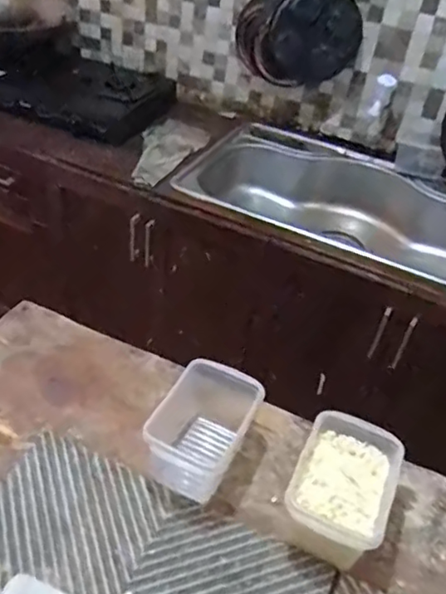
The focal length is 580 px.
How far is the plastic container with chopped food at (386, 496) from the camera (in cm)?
68.7
